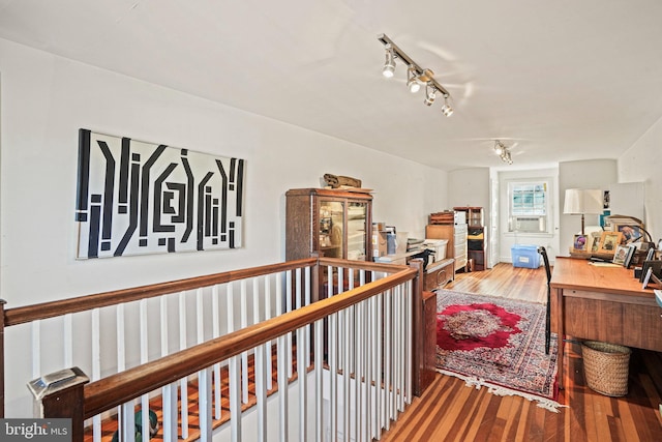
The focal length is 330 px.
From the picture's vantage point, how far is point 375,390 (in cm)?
186

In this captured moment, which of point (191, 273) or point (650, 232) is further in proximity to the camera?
point (650, 232)

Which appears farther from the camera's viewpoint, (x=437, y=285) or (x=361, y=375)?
(x=437, y=285)

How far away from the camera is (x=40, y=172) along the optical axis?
2002mm

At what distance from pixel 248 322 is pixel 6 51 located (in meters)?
2.50

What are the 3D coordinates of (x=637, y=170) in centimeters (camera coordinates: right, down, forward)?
(397, -66, 432)

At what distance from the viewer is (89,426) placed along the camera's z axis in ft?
7.13

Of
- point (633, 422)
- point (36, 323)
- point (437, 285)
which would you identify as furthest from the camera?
point (437, 285)

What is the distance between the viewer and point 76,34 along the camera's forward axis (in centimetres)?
181

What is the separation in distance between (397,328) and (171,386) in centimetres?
139

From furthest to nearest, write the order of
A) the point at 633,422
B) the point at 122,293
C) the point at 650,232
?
the point at 650,232, the point at 633,422, the point at 122,293

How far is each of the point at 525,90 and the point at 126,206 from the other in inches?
122

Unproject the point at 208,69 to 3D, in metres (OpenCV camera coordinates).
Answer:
(-0.82, -1.01, 2.24)

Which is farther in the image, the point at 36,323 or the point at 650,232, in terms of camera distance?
the point at 650,232

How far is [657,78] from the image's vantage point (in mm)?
2383

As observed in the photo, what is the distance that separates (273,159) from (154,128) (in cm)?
117

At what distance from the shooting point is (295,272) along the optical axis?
313 cm

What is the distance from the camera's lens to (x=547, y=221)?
26.3 feet

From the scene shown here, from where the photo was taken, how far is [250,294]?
317cm

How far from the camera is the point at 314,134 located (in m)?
3.94

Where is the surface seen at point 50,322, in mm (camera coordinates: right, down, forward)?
(-1677, 605, 1993)

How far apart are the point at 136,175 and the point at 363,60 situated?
1.76m

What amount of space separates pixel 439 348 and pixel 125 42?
11.2 ft
